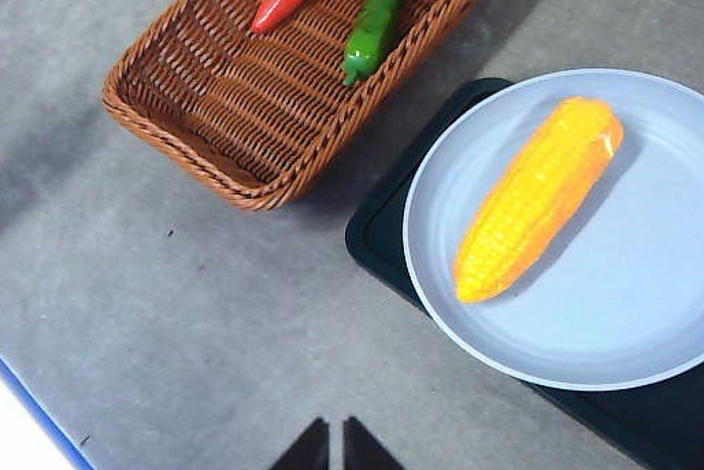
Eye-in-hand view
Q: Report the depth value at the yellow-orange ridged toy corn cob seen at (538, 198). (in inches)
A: approx. 13.3 in
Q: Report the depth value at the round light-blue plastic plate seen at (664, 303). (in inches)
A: approx. 13.2 in
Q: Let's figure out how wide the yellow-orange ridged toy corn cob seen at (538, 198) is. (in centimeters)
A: approx. 4.2 cm
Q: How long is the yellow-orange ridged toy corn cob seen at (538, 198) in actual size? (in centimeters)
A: approx. 13.5 cm
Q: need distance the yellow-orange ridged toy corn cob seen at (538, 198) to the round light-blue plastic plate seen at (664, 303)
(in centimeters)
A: approx. 8.9 cm
